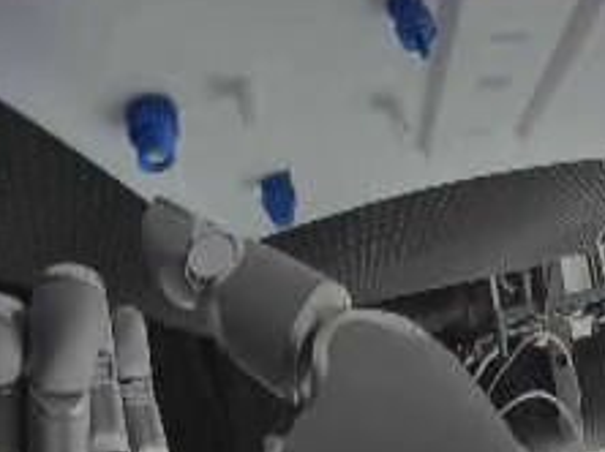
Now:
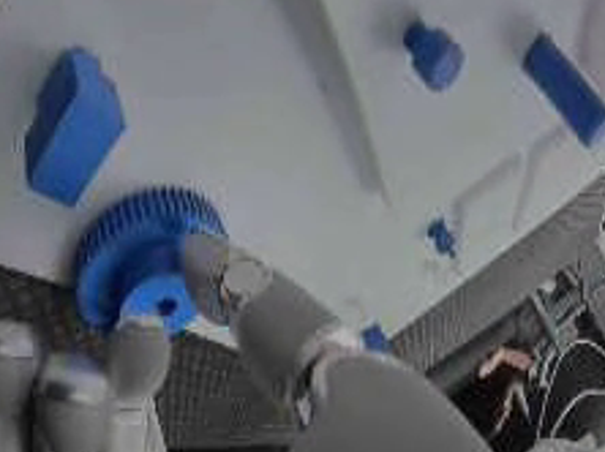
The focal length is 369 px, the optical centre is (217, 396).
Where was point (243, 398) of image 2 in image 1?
[80, 225]
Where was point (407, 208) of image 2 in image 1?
out of view
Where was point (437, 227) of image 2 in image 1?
out of view
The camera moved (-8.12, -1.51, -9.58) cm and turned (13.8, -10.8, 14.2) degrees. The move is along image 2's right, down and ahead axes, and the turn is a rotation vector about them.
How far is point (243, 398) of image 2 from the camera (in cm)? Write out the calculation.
In image 1: (80, 225)
Lens distortion: too large to triangulate
Depth ≈ 34.0 cm
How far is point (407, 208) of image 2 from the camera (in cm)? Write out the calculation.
In image 1: out of view, so can't triangulate
Depth ≈ 17.3 cm
